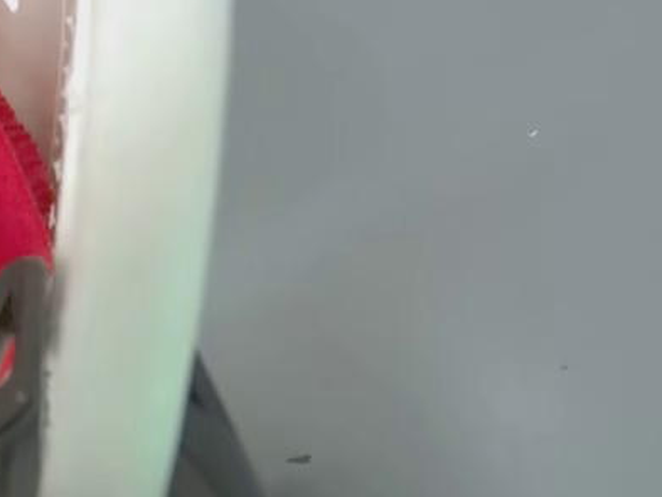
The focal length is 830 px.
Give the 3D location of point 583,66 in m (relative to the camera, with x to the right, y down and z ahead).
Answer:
(0.113, -0.085, 0.439)

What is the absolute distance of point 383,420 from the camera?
470 mm

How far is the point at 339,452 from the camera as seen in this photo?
0.473 meters

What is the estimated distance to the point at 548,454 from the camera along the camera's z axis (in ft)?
1.574

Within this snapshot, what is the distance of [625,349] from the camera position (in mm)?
471

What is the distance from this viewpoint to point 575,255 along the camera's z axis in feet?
1.502

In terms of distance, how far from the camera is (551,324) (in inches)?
18.29

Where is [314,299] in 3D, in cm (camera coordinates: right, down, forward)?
(-1.0, 2.6, 45.3)

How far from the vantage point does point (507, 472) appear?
18.93 inches

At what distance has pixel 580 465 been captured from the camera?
0.483 meters

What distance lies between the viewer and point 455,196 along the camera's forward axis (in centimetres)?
44.7
